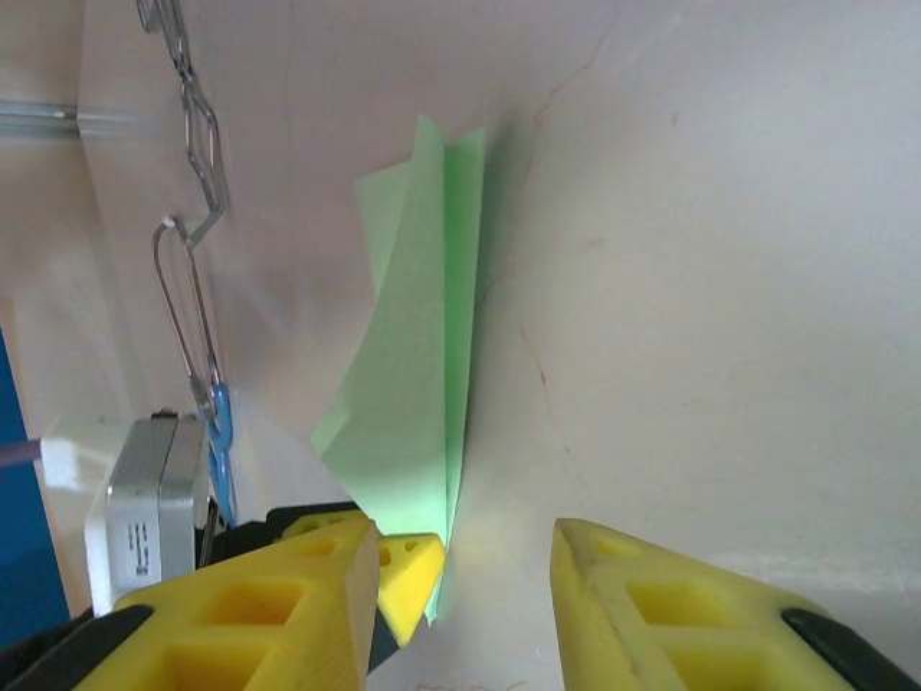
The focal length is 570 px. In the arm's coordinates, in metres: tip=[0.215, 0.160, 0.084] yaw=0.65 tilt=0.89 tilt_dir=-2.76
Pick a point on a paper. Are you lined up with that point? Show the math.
Paper: pixel (418, 360)
Spot straight below the gripper: (693, 431)
Offset right in the picture ≈ -0.080 m
Offset up in the picture ≈ 0.006 m
Picture right, in the arm's axes = (cos(yaw), sin(yaw)) = (cos(0.65), sin(0.65)) = (0.796, 0.605)
Picture up, in the arm's axes = (-sin(yaw), cos(yaw)) = (-0.605, 0.796)
Move = offset right × picture right + offset up × picture up = -0.080 × (0.796, 0.605) + 0.006 × (-0.605, 0.796) = (-0.067, -0.044) m
New position = tip + move = (0.215, 0.160) + (-0.067, -0.044) = (0.148, 0.116) m
Distance to move = √((-0.067)² + (-0.044)²) = 0.080 m
Lined up (within 0.02 m)? 0.080 ≥ 0.02, so no
